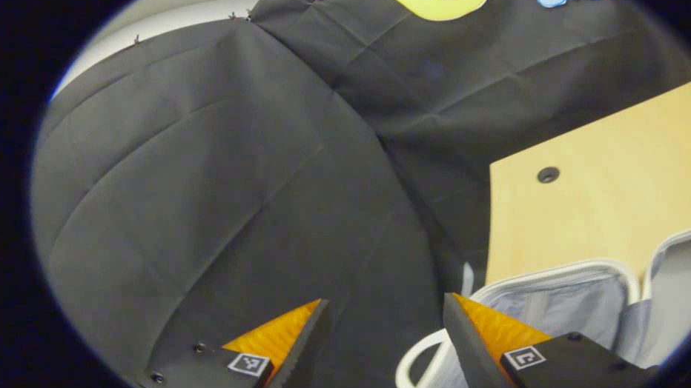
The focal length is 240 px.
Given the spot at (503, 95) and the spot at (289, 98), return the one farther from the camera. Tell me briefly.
Farther: the spot at (289, 98)
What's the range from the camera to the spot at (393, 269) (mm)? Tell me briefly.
About 816 mm from the camera.
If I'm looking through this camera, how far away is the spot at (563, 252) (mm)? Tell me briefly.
It's roughly 255 mm from the lens.
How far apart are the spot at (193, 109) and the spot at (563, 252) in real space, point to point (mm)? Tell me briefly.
About 1007 mm apart.
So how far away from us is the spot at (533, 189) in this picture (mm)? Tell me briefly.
It's roughly 424 mm from the lens.
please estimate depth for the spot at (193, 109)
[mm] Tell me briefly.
It's 599 mm away.
